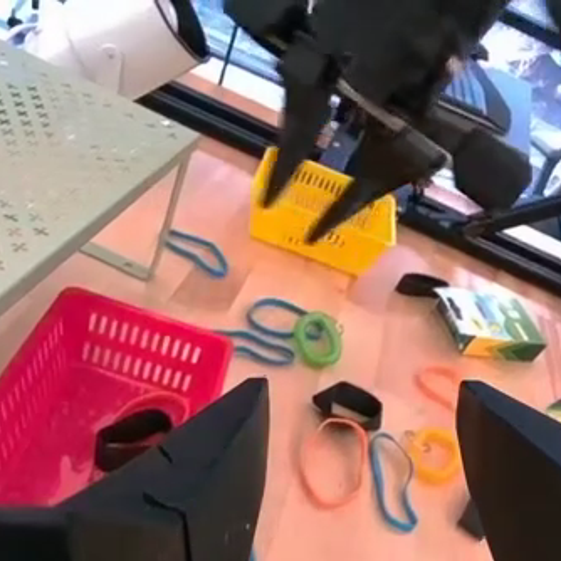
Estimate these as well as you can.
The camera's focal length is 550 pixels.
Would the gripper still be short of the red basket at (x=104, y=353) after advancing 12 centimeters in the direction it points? Yes.
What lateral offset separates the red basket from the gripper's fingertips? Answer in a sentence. The lateral move that lines the hand up with the red basket is 14.9 centimeters left.
